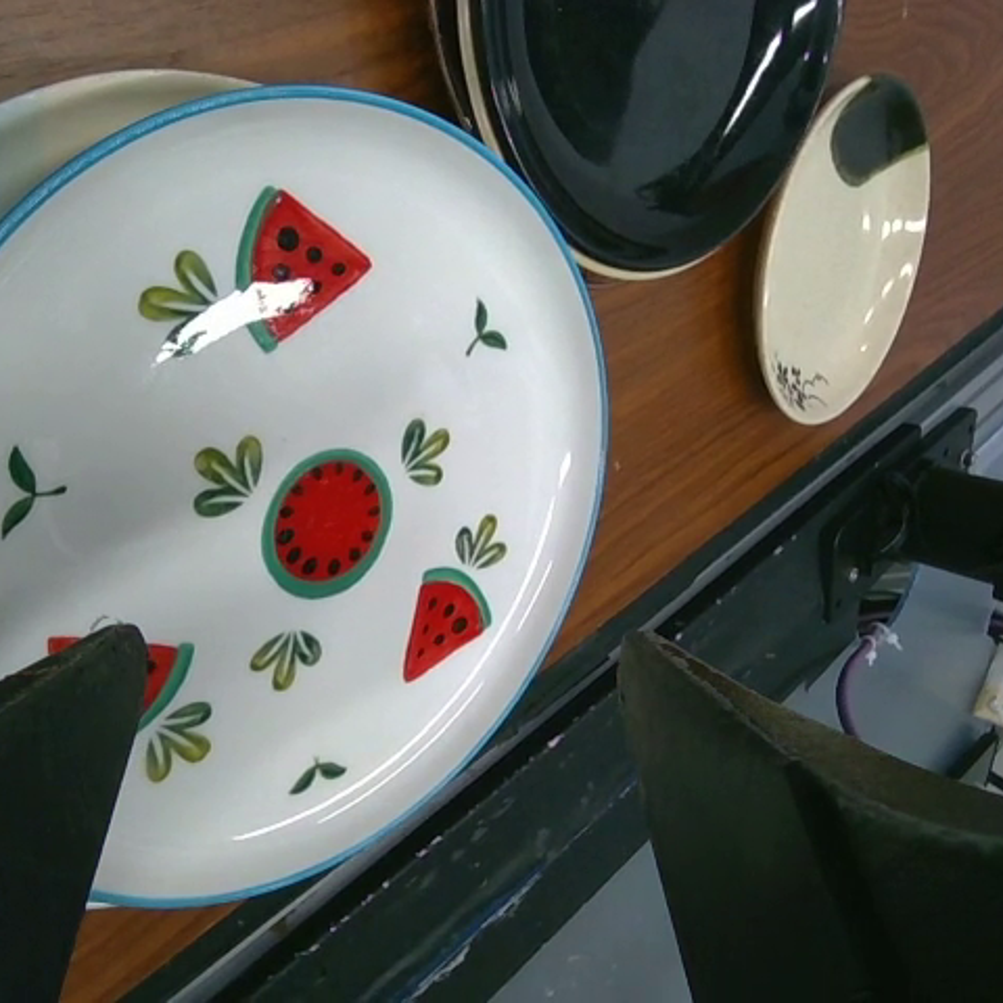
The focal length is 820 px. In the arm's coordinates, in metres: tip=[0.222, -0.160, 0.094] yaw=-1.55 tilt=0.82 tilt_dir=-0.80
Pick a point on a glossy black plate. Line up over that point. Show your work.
Glossy black plate: pixel (655, 115)
Spot straight below the gripper: (218, 539)
Offset right in the image ~ 0.147 m
Offset up in the image ~ 0.108 m
Image right, in the arm's axes = (cos(yaw), sin(yaw)) = (cos(-1.55), sin(-1.55)) = (0.021, -1.000)
Image up, in the arm's axes = (-sin(yaw), cos(yaw)) = (1.000, 0.021)
Move = offset right * image right + offset up * image up = 0.147 * (0.021, -1.000) + 0.108 * (1.000, 0.021) = (0.111, -0.145) m
Target = tip + move = (0.222, -0.160) + (0.111, -0.145) = (0.333, -0.305) m
Length of the move = sqrt(0.111**2 + (-0.145)**2) = 0.183 m
Already lined up (within 0.02 m)? 0.183 >= 0.02, so no
